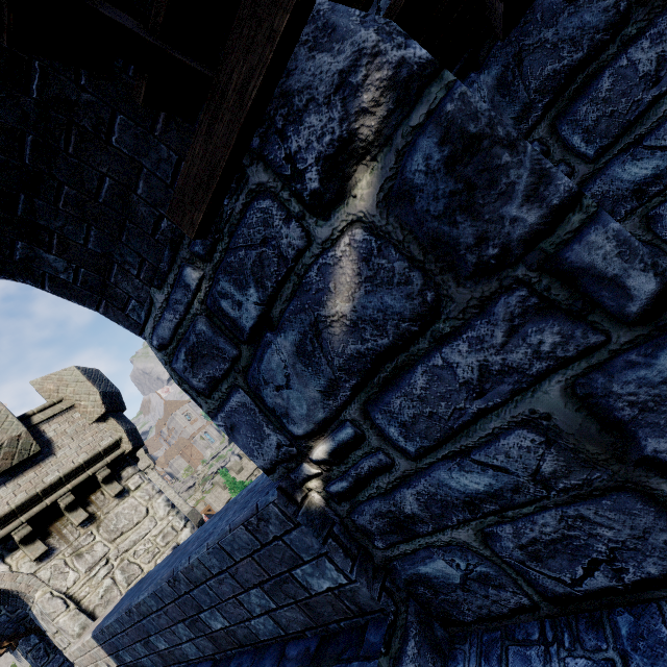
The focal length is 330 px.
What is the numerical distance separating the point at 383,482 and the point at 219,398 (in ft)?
3.88

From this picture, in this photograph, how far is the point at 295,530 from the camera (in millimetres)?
2135

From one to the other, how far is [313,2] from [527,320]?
1362 millimetres

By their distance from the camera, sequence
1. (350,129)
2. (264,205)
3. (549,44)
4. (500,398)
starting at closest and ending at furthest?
(350,129)
(500,398)
(264,205)
(549,44)

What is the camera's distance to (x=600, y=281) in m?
1.17

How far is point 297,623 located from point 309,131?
10.8 feet

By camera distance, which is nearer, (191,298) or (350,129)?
(350,129)

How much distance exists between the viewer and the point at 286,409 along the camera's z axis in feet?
6.65

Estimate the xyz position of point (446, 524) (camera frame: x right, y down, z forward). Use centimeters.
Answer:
(62, 106, 184)

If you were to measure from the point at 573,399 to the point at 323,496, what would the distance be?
5.10 feet

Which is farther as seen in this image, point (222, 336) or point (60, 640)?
point (60, 640)

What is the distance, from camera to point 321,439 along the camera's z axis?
1998mm

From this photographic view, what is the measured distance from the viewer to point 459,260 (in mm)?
1321

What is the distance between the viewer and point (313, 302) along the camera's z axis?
1.67 meters

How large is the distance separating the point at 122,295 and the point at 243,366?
3.22 feet

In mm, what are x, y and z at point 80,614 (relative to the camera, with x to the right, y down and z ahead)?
(-5983, 6649, 7895)

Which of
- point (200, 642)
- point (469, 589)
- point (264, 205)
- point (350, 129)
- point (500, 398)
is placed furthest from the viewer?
point (200, 642)

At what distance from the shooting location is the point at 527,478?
1.54 meters

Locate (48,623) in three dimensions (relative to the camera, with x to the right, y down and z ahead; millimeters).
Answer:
(-6924, 7051, 8102)

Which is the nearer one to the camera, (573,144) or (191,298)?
(191,298)

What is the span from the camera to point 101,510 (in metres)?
9.47

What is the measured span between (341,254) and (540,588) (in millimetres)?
1995

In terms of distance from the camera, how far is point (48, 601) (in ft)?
25.4
